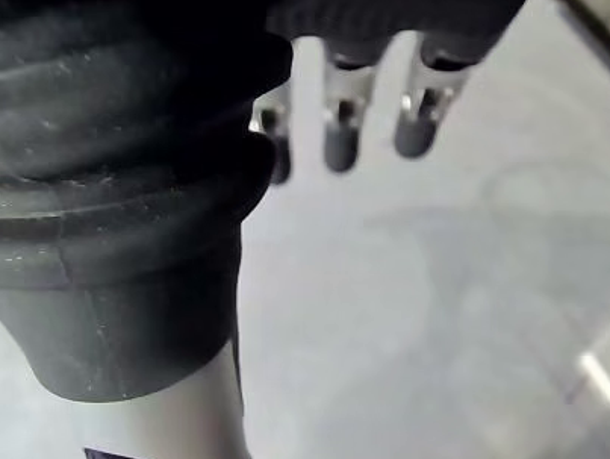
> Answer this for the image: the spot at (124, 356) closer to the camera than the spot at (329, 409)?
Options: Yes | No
Yes
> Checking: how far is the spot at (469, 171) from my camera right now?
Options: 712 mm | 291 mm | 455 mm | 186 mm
455 mm
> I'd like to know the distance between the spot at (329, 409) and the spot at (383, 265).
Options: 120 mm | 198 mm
120 mm
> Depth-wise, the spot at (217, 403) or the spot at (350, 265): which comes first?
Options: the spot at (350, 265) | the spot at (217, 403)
the spot at (217, 403)
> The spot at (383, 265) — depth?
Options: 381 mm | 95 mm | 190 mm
381 mm
